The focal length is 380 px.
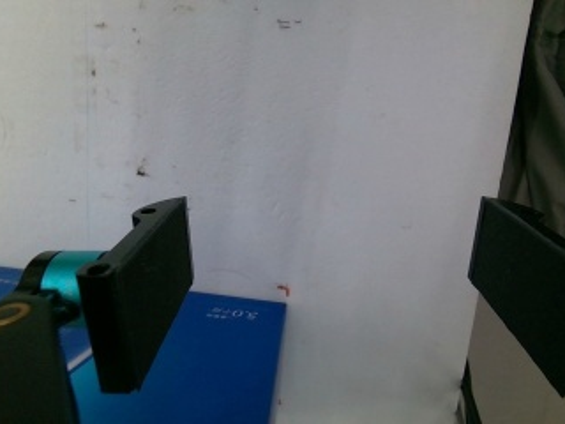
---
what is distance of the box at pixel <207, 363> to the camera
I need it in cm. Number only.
21.4
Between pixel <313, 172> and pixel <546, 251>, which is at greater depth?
pixel <313, 172>
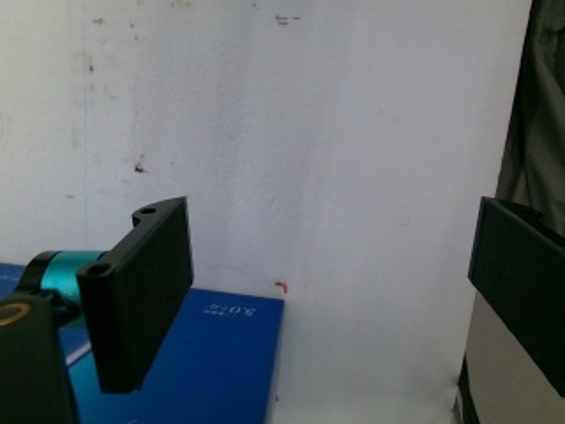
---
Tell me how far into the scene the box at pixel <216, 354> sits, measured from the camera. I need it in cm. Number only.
22.0
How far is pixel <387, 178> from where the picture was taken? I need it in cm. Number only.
27.1
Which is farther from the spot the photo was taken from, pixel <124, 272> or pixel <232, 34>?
pixel <232, 34>
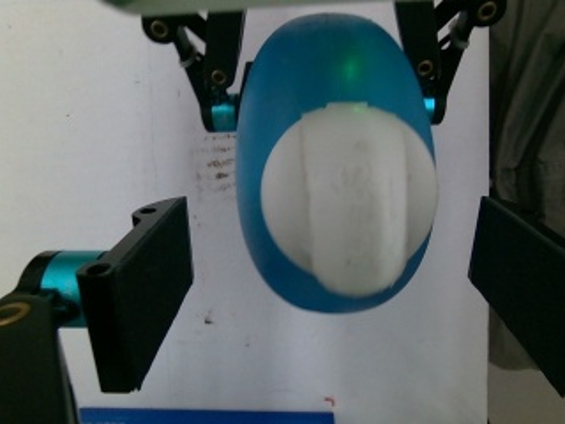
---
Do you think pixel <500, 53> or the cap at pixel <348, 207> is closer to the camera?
cap at pixel <348, 207>
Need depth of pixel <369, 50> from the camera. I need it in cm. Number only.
9.7
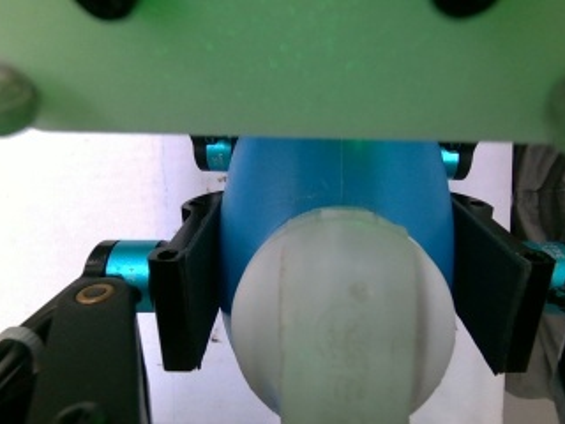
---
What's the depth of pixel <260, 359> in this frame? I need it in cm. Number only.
6.6
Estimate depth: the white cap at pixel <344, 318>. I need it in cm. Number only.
5.7
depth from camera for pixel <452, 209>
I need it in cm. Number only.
9.2
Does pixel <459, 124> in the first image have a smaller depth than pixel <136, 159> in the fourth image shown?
yep
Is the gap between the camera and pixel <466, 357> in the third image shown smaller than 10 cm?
nope
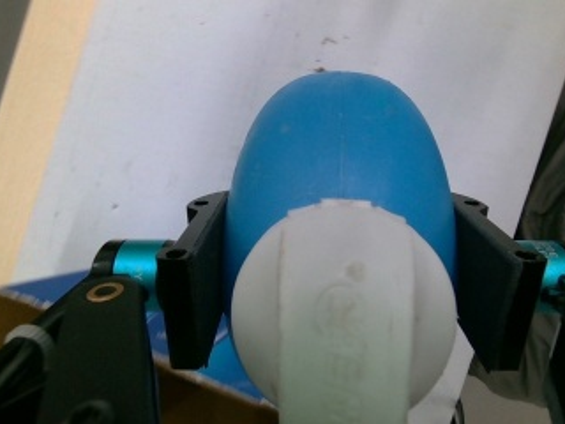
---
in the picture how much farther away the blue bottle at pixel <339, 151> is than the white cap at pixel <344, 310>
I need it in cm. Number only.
2.4
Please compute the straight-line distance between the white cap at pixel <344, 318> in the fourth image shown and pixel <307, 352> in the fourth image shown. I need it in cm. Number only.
0.8
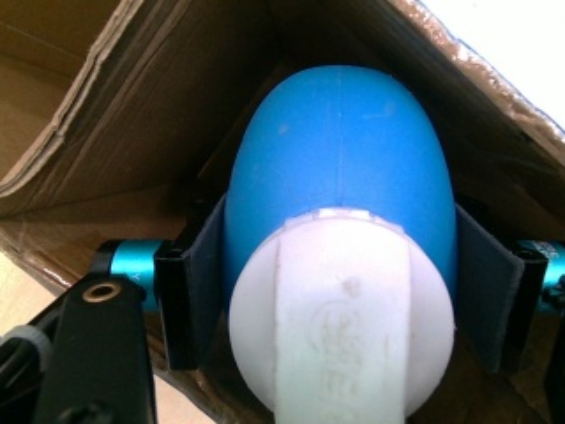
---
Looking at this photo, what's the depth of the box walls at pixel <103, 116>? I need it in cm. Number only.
9.5
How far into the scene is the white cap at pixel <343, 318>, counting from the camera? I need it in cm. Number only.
5.7
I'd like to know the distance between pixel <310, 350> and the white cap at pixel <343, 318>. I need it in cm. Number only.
0.7
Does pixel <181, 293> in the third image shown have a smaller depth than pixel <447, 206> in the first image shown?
yep
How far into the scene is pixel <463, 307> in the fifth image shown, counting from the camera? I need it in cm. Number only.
9.0
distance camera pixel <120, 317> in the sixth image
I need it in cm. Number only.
6.4
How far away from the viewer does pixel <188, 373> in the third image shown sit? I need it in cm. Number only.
36.4
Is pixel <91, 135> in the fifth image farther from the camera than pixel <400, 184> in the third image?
yep
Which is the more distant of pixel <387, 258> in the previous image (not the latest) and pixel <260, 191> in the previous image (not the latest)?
pixel <260, 191> in the previous image (not the latest)
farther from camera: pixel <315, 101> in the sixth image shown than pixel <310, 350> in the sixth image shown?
yep
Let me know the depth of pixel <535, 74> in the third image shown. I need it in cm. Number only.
35.1
